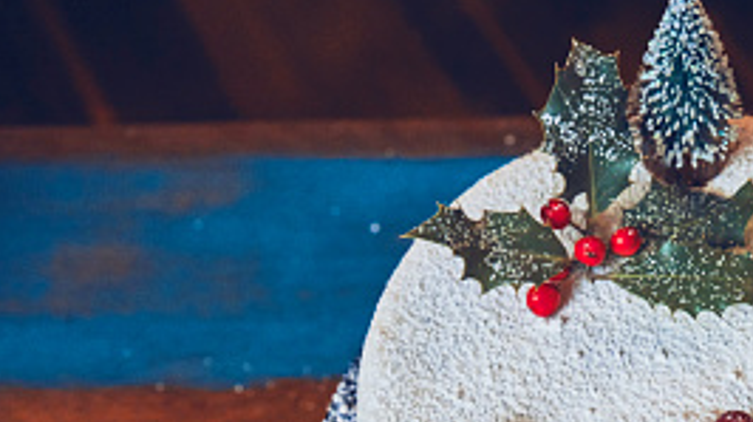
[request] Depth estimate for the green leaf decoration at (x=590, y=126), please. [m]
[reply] about 0.632 m
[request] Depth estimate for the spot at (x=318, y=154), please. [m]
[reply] about 0.803 m
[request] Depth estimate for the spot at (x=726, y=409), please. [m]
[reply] about 0.616 m
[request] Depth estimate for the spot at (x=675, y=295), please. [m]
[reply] about 0.622 m
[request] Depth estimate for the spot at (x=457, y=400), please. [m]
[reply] about 0.620 m
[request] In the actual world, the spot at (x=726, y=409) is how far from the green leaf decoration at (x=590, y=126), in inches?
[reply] about 3.7 in
